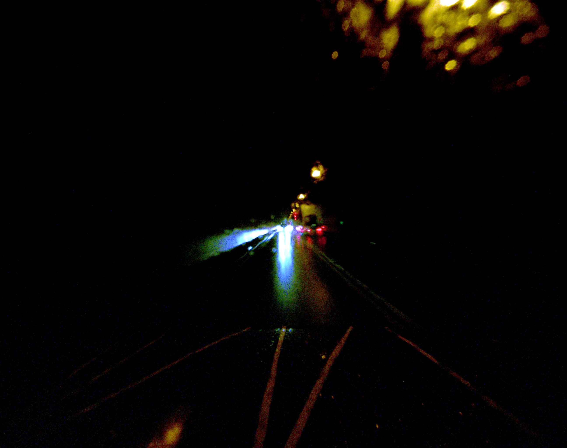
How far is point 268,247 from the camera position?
15.0 m

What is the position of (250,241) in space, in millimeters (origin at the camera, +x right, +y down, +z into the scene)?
(-3149, 1417, 18255)

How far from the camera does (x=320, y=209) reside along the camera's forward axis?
2107cm

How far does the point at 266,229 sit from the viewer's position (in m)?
35.5

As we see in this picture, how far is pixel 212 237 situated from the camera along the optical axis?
31.8 feet

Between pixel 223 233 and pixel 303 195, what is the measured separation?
1170 centimetres

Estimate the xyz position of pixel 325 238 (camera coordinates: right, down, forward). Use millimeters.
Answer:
(4182, 1261, 20339)

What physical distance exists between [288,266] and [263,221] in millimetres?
23703

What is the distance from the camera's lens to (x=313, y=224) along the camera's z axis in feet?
65.5

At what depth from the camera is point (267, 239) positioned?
22555 millimetres

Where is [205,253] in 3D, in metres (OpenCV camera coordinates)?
(-3.39, 1.19, 8.60)

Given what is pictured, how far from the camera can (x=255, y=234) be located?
22.2m

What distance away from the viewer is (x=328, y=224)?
69.7ft

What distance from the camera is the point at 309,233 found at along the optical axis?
69.0 ft
